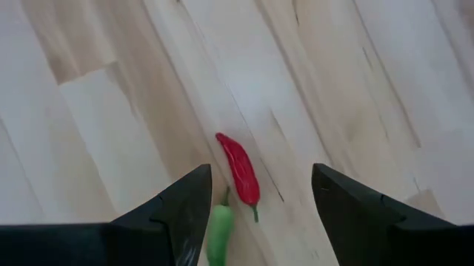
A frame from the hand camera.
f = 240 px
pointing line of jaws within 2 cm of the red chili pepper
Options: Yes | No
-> No
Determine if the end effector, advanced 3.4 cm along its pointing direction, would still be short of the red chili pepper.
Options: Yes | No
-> Yes
